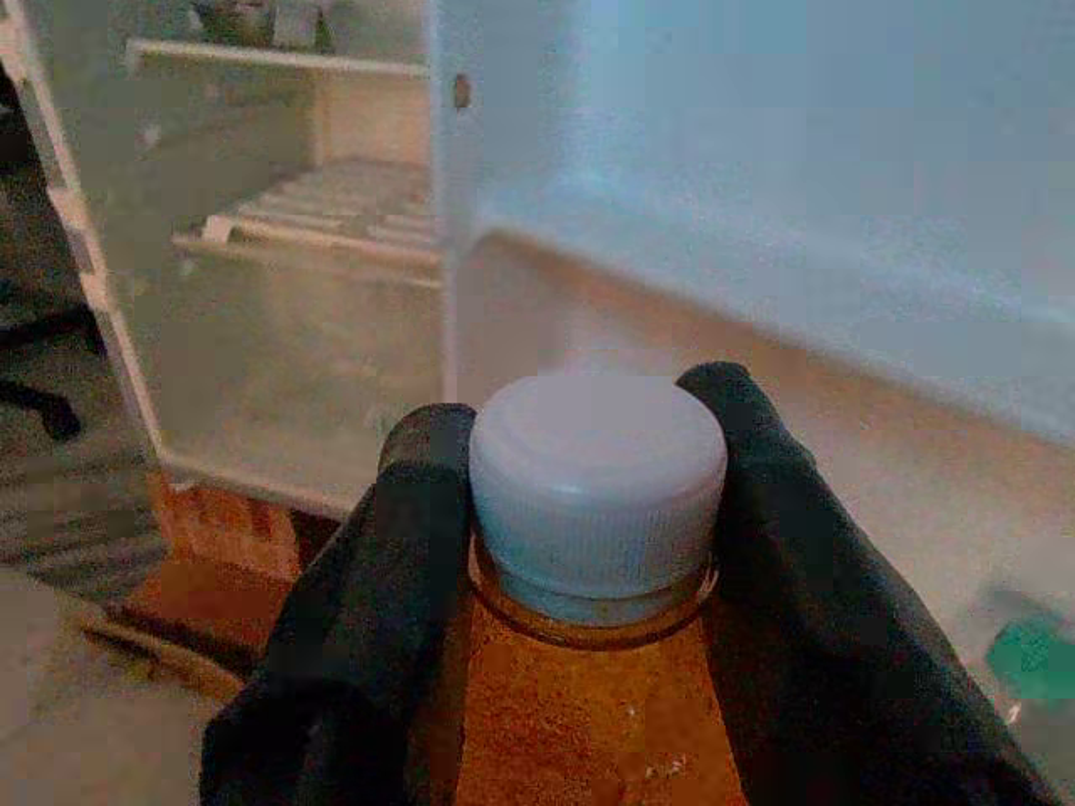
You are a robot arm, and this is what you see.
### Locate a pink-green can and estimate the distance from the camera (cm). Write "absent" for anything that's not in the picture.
absent

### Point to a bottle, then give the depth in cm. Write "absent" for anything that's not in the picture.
(593, 706), 8.1 cm

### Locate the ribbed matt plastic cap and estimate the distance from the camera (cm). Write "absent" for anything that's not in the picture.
(597, 487), 6.7 cm

